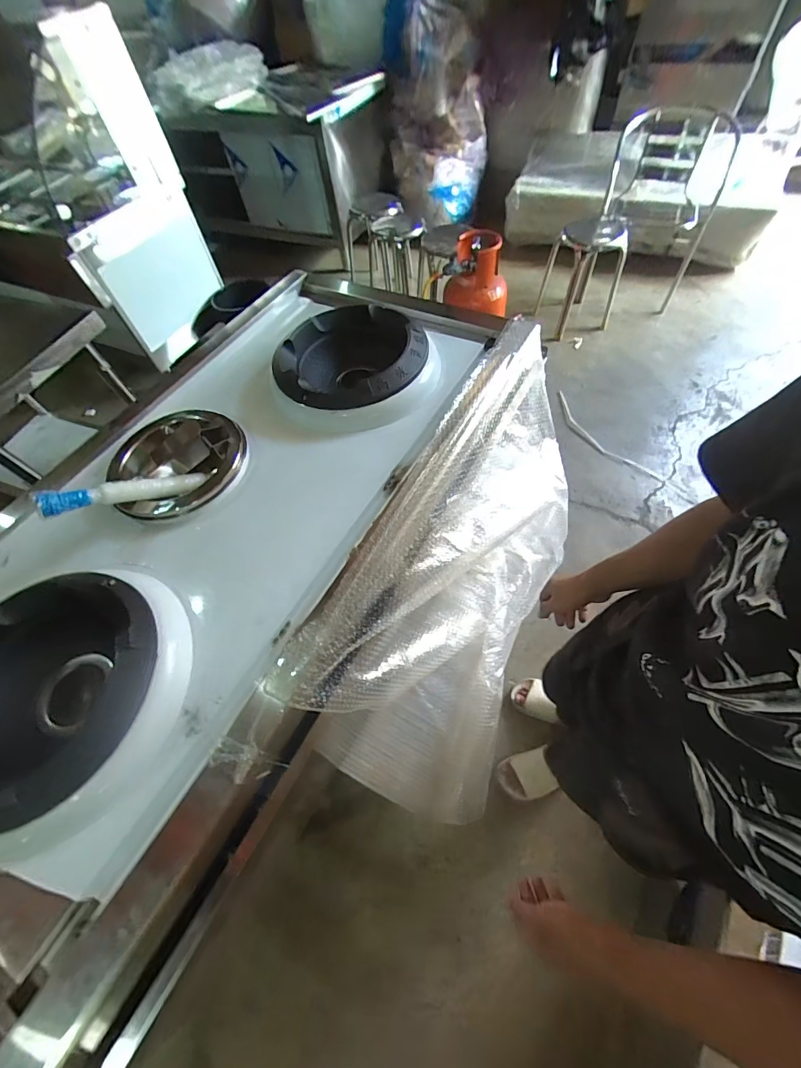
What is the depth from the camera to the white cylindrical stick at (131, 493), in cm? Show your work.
Edges: (34, 506), (207, 479)
True size parallel to the image plane ≈ 35.7 cm
Apparent size = √((207 − 34)² + (506 − 479)²) = 175 px
Focal length ≈ 400 px
Depth = focal length × true size / apparent size = 400 × 35.7 / 175 = 81.6 cm
